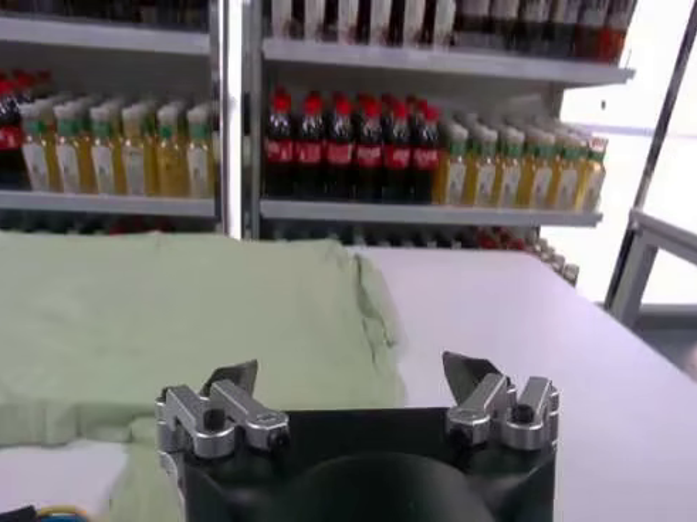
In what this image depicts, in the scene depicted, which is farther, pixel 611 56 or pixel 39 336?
pixel 611 56

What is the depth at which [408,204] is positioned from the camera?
3.865 feet

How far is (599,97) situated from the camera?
1486 millimetres

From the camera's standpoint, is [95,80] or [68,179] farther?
[95,80]

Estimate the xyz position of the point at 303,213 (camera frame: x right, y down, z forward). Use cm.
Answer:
(-11.2, -11.7, 114.3)

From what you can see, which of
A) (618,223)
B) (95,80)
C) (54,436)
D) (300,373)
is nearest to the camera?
(54,436)

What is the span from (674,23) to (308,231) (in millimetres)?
1415

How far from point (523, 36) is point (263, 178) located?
0.708 m

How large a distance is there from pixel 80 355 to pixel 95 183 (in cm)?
84.2

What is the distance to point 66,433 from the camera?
31.7 cm

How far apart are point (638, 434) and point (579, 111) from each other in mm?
1409

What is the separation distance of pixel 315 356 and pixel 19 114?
1.029 metres

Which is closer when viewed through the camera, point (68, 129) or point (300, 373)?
point (300, 373)

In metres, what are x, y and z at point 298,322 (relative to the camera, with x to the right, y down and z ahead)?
(-0.051, 0.063, 0.477)

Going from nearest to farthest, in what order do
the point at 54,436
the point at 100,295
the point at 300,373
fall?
the point at 54,436 < the point at 300,373 < the point at 100,295

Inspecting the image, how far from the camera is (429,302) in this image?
1.783 feet

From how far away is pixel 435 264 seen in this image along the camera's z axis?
2.164 feet

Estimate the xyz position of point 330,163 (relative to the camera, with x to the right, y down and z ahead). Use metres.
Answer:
(-0.046, -0.237, 1.138)

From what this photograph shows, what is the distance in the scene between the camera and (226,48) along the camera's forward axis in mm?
899

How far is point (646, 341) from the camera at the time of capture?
2007 mm

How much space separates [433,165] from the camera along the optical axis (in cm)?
116.2

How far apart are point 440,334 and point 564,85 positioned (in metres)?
1.271

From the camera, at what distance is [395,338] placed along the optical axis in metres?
0.461
